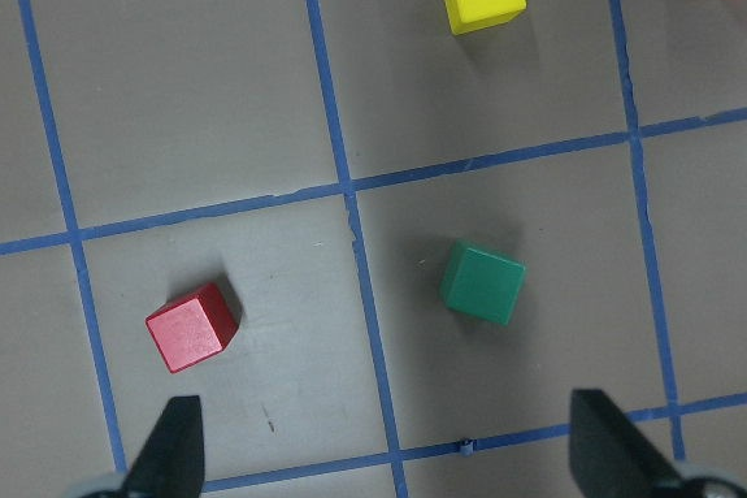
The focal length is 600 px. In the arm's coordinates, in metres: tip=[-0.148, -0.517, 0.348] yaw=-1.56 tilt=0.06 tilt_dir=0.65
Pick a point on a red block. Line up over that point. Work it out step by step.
Red block: pixel (194, 327)
Spot straight below the gripper: (364, 232)
Offset right in the picture ≈ -0.135 m
Offset up in the picture ≈ -0.067 m
Picture right, in the arm's axes = (cos(yaw), sin(yaw)) = (cos(-1.56), sin(-1.56)) = (0.011, -1.000)
Picture up, in the arm's axes = (-sin(yaw), cos(yaw)) = (1.000, 0.011)
Move = offset right × picture right + offset up × picture up = -0.135 × (0.011, -1.000) + (-0.067) × (1.000, 0.011) = (-0.068, 0.134) m
Target = tip + move = (-0.148, -0.517) + (-0.068, 0.134) = (-0.216, -0.383) m
Distance to move = √((-0.068)² + 0.134²) = 0.150 m
Lined up already (within 0.02 m)? 0.150 ≥ 0.02, so no
